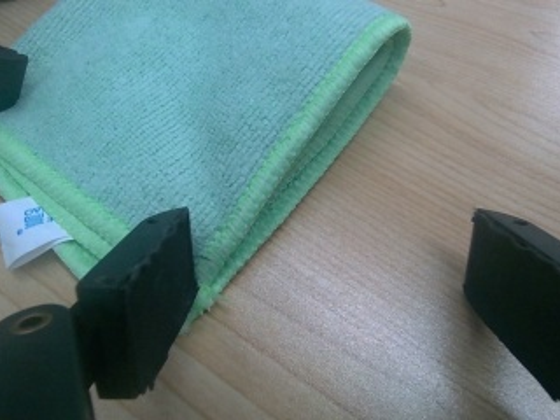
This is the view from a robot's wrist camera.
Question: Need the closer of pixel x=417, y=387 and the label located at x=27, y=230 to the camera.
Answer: pixel x=417, y=387

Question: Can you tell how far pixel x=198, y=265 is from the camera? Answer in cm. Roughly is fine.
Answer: 9 cm

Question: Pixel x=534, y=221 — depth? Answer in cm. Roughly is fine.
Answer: 11 cm

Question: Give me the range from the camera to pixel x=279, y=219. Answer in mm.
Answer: 114 mm

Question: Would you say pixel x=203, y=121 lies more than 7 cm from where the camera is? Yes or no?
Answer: yes

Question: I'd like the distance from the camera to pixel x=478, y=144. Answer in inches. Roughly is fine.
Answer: 5 in

